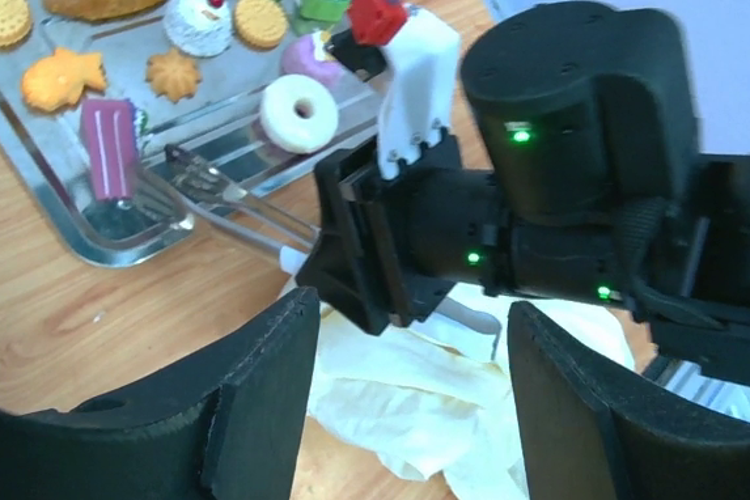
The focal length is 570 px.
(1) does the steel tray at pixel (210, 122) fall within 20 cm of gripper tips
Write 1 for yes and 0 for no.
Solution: 0
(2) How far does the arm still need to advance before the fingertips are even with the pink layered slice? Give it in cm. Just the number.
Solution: 22.9
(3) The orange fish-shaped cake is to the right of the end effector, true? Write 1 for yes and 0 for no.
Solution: 0
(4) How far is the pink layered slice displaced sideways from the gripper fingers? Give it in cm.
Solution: 21.8 to the left
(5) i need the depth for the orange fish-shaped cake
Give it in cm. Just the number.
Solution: 40.8
